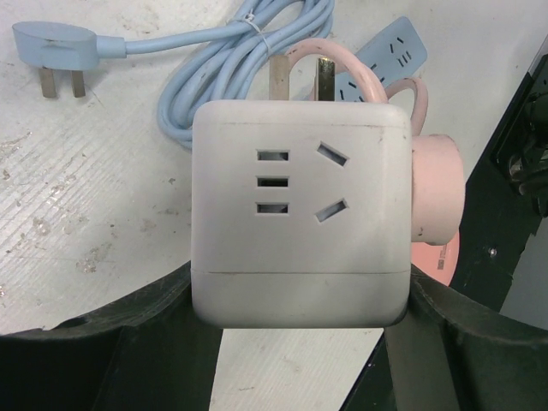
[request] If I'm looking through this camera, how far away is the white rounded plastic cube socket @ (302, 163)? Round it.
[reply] 9 centimeters.
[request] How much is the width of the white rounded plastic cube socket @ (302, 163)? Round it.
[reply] 5 centimeters.
